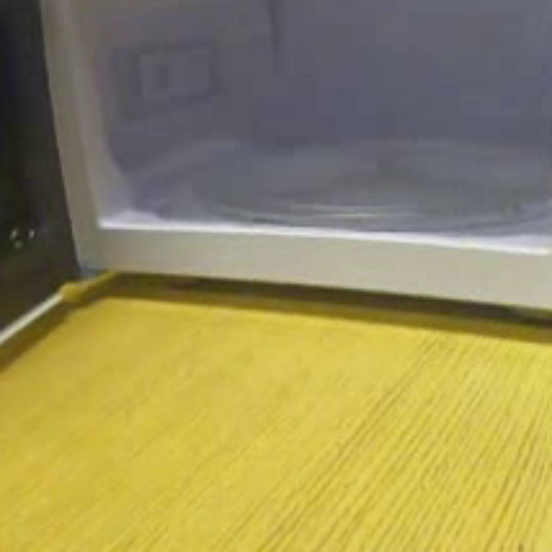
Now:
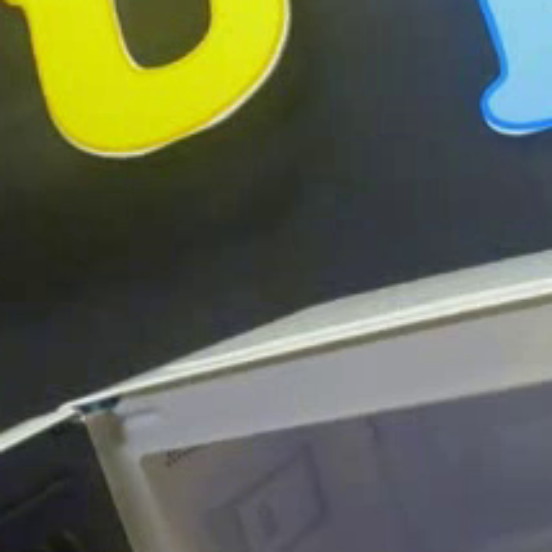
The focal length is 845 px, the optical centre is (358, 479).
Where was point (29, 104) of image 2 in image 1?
out of view
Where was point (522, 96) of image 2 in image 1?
out of view
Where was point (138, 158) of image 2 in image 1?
out of view
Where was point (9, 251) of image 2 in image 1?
out of view
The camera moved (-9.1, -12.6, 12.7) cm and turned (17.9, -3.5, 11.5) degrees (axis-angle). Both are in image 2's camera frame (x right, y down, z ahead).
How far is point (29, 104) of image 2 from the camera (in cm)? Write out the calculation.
Match in image 1: out of view, so can't triangulate
Depth ≈ 68.0 cm
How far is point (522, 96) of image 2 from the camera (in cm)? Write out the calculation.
Match in image 1: out of view, so can't triangulate
Depth ≈ 52.3 cm
